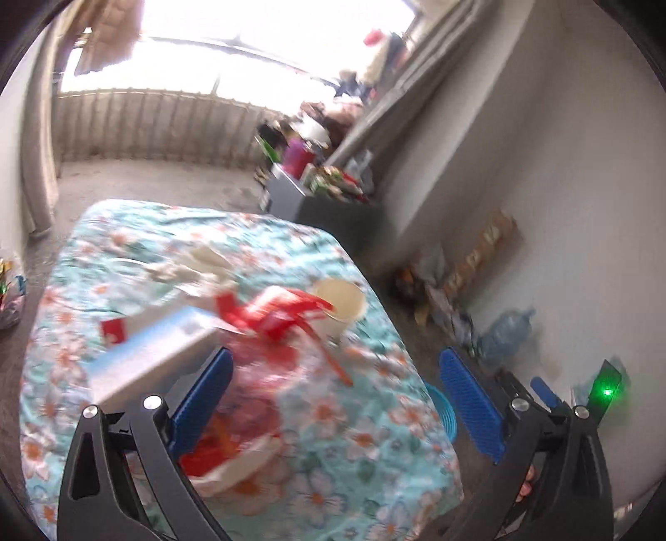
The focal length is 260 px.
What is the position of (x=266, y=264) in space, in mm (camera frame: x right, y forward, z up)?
(-112, 419, 24)

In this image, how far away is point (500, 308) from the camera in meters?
1.455

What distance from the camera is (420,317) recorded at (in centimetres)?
141.7

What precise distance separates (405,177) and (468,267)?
0.684 m

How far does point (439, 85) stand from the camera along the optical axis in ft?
3.570

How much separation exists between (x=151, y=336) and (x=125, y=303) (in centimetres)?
13.9

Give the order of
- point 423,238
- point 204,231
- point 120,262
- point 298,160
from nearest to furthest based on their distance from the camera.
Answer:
point 120,262
point 204,231
point 298,160
point 423,238

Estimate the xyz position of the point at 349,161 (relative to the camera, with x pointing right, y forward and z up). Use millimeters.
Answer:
(93, 1344, 668)

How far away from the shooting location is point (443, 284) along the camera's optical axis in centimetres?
161.8

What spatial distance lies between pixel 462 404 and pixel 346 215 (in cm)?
122.3

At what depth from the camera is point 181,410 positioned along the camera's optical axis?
64mm

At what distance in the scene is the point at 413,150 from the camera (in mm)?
1316

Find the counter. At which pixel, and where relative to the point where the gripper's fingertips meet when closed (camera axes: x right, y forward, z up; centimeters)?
[341, 425], offset (1.1, 15.0, -14.6)

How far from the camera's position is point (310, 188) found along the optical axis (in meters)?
1.094

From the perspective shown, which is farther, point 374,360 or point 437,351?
point 437,351

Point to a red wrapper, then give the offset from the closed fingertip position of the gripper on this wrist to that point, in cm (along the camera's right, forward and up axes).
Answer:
(275, 314), offset (-5.5, 10.9, 0.1)

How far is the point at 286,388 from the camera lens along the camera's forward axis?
208 mm

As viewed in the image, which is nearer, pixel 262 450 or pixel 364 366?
pixel 262 450

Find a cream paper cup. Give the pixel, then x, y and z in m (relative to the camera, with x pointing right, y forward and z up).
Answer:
(339, 304), at (0.009, 0.349, -0.034)

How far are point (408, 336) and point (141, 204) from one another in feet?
4.105

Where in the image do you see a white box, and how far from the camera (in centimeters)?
[154,354], 15.7 centimeters
